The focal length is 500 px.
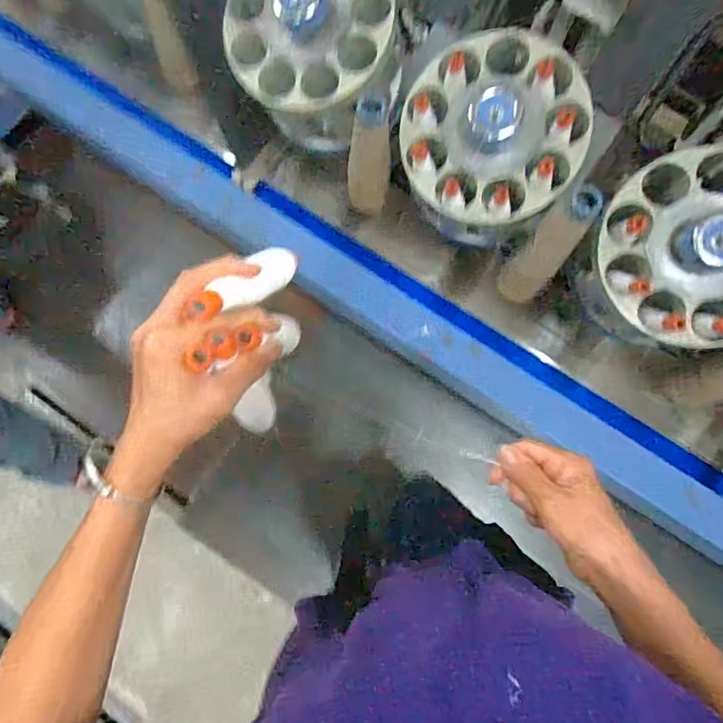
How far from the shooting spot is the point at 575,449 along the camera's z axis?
4.210ft

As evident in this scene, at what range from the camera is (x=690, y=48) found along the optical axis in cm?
74.5

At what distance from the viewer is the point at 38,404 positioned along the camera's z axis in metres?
1.368

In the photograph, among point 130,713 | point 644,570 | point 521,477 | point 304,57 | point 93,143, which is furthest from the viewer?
point 93,143

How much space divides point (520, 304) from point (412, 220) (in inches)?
14.31

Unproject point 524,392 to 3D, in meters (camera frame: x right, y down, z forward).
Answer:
(0.424, 0.082, 1.302)

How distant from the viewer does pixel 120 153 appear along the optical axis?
4.972 feet

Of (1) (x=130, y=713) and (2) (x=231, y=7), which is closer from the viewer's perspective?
(2) (x=231, y=7)

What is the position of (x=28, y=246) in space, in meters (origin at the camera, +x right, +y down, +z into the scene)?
(-1.039, -0.361, 1.562)

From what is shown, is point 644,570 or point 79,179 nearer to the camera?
point 644,570

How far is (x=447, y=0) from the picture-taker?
829 millimetres

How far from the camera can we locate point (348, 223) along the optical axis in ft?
4.527

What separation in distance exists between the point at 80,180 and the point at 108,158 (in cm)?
12.1

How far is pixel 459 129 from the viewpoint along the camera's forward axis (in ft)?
2.273

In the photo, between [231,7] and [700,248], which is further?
[231,7]

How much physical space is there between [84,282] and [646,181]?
1643mm

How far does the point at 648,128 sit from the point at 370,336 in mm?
858

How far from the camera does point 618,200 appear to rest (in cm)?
66.1

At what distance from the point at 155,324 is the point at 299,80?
0.531 meters

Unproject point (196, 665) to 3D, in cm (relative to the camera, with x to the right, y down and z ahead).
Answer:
(-41.2, 76.0, 124.8)

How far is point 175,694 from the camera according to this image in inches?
48.81

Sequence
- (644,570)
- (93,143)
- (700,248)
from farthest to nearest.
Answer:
(93,143) > (700,248) > (644,570)

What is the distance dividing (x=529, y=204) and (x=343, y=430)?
3.227 feet
